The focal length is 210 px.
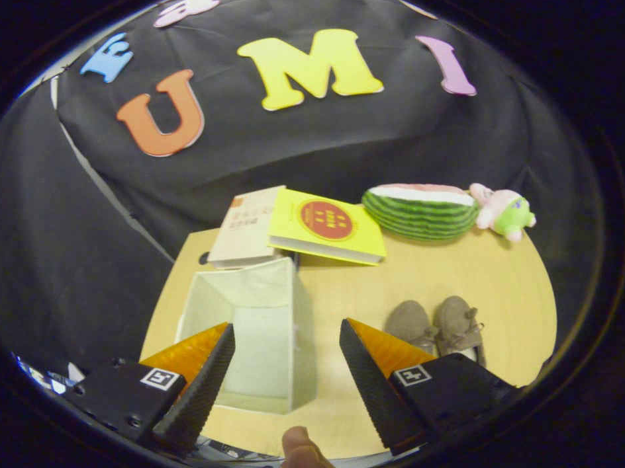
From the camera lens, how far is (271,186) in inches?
27.04

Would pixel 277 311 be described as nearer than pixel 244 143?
Yes

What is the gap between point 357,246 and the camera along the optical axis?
448 mm

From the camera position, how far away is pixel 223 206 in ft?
2.425

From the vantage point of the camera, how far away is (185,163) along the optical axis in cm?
60.6

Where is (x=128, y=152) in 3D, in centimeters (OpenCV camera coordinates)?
(-69.3, -37.8, 52.4)

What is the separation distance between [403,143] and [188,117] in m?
0.686

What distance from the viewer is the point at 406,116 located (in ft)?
1.647

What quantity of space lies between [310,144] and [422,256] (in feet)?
1.546

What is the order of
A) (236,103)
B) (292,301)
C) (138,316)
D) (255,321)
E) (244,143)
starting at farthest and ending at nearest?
(138,316) > (244,143) > (236,103) > (255,321) > (292,301)

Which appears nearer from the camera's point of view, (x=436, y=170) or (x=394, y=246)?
(x=394, y=246)

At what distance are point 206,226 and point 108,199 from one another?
0.506 metres

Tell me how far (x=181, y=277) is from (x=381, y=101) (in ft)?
2.888

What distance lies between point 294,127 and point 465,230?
55.9 cm

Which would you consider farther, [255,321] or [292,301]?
[255,321]

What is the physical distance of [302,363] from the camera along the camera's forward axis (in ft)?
0.818

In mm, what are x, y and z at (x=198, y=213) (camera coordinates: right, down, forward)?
(-450, -98, 758)

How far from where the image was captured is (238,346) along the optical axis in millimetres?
373

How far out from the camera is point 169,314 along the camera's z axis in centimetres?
47.0

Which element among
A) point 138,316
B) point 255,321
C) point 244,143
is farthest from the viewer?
point 138,316

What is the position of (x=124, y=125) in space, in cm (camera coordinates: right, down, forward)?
(-67.0, -48.1, 44.1)

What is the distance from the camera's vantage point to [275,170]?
647mm

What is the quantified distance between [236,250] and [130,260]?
2.249 ft
